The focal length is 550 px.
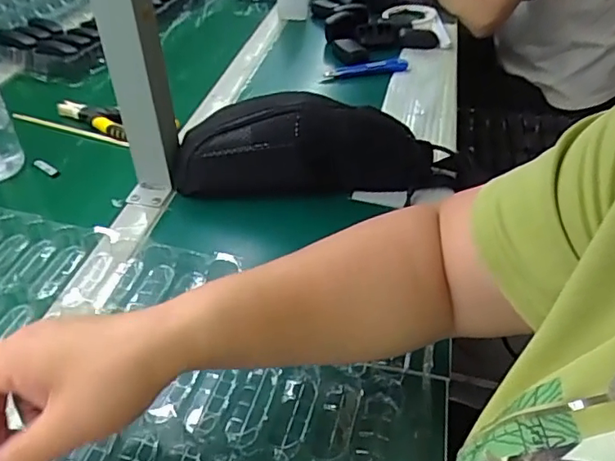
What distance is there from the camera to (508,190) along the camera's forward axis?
0.326 metres

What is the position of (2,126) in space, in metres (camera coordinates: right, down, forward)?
(-0.345, -0.118, 0.621)

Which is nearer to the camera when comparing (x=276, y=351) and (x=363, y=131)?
(x=276, y=351)

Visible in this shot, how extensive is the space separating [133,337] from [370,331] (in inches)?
5.95

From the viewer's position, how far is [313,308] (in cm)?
34.3

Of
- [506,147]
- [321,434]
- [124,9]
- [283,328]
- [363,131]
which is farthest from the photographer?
[506,147]

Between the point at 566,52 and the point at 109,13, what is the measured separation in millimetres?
848

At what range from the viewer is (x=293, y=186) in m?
0.577

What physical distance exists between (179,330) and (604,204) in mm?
225

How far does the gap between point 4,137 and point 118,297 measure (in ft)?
0.996

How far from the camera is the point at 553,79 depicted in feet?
3.416

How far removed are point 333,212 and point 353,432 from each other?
10.40 inches

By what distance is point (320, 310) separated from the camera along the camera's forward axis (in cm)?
34.5

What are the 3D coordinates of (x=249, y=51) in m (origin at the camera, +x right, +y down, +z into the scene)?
(-0.082, -0.250, 0.767)

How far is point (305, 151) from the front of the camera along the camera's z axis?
1.815 ft

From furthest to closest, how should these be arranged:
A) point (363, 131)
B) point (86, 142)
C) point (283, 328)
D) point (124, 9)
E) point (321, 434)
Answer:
point (86, 142), point (363, 131), point (124, 9), point (321, 434), point (283, 328)

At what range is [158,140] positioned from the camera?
56.1cm

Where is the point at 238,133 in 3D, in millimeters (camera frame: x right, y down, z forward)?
(-69, -97, 550)

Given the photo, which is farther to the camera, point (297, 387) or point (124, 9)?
point (124, 9)

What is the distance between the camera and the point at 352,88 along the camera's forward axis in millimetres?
796

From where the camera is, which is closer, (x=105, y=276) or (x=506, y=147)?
(x=105, y=276)

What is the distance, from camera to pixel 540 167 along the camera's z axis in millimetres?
311

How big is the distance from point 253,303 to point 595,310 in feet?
0.593
